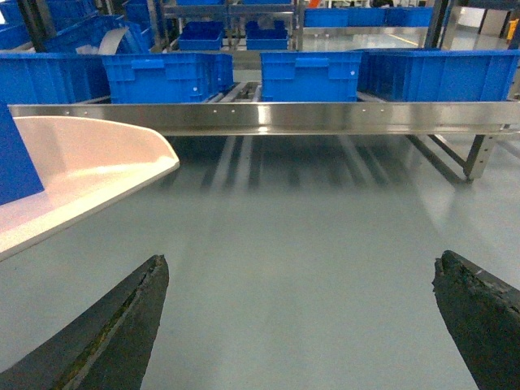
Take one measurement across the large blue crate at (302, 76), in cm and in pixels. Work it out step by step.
Real size: about 29.6 cm
Edges: (262, 76), (357, 76)
Apparent size = 357 - 262 = 95 px
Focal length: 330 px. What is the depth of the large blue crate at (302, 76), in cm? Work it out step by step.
Distance = focal length * real size / apparent size = 330 * 29.6 / 95 = 102.8 cm
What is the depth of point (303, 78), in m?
1.039
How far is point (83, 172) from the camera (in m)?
0.298
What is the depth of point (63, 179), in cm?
29.2
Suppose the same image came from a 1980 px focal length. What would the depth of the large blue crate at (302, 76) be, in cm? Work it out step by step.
Distance = focal length * real size / apparent size = 1980 * 29.6 / 95 = 616.9 cm
